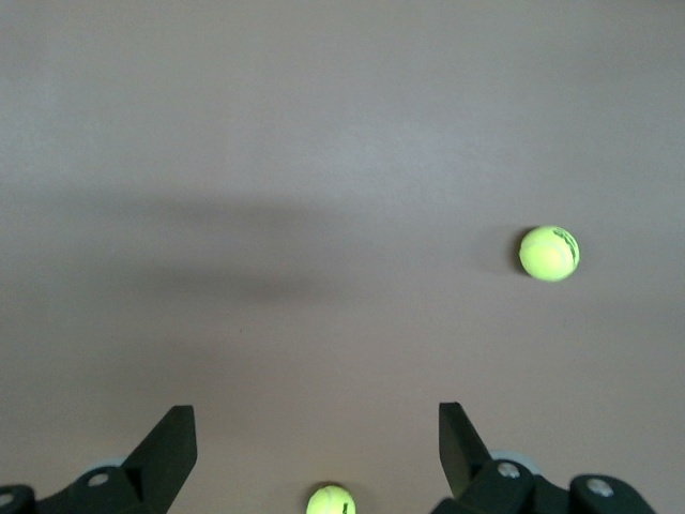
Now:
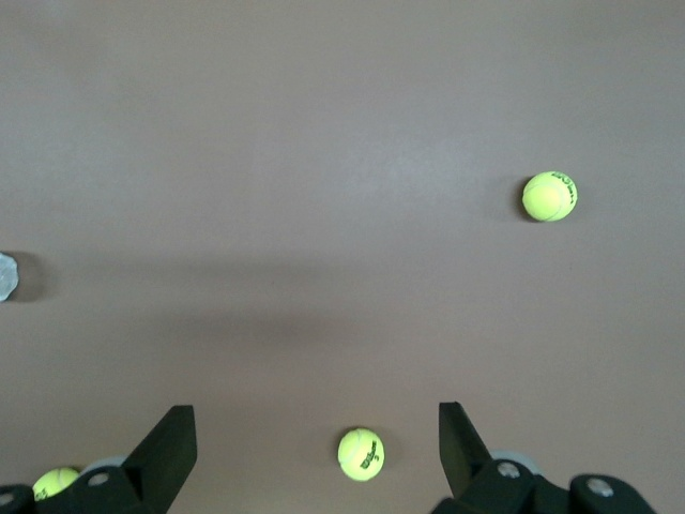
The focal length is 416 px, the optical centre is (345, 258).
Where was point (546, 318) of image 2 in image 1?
[534, 376]
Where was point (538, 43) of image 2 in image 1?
[549, 79]
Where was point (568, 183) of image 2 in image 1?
[571, 244]
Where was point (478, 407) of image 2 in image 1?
hidden
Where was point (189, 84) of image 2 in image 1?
[147, 103]
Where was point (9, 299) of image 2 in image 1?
out of view
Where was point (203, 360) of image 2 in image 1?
[161, 410]
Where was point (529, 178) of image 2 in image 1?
[527, 229]
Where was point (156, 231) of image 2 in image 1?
[108, 270]
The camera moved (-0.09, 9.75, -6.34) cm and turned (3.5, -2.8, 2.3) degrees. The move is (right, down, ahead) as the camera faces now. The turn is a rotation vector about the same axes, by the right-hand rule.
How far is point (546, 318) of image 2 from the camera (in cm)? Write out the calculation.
In image 1: (534, 376)
Lens distortion: small
Without the rotation = (534, 376) rotated by (-3.5, 2.8, -2.3) degrees = (568, 399)
Disparity in y = 399 - 318 = 81 px
Pixels from centre = 399 - 258 = 141 px
Depth = (focal length * move down - pixels from centre * move ahead) / disparity = (416 * 9.75 - 141 * (-6.34)) / 81 = (4056 - (-893.94)) / 81 = 4949.94 / 81 = 61.1 cm
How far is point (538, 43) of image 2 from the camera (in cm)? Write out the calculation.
In image 1: (549, 79)
Lens distortion: small
Without the rotation = (549, 79) rotated by (-3.5, 2.8, -2.3) degrees = (562, 96)
Disparity in y = 96 - 43 = 53 px
Pixels from centre = 96 - 258 = -162 px
Depth = (focal length * move down - pixels from centre * move ahead) / disparity = (416 * 9.75 - (-162) * (-6.34)) / 53 = (4056 - 1027.08) / 53 = 3028.92 / 53 = 57.1 cm
